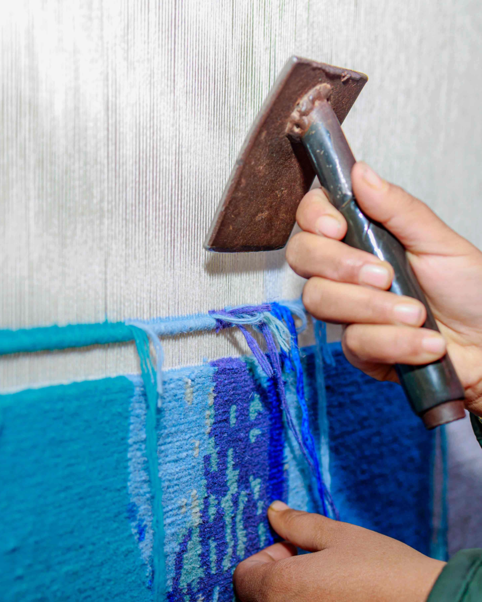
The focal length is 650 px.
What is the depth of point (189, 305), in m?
0.36
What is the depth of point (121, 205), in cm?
32.9
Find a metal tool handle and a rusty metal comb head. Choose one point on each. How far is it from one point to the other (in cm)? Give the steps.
Metal tool handle: at (380, 242), depth ≈ 30.5 cm
Rusty metal comb head: at (276, 163), depth ≈ 33.0 cm
Offset in the image plane ≈ 6.4 cm
Depth offset = 33.0 - 30.5 = 2.5 cm
Distance = sqrt(offset in the image plane^2 + depth offset^2) = sqrt(6.4^2 + 2.5^2) = 6.9 cm
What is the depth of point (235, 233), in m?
0.34
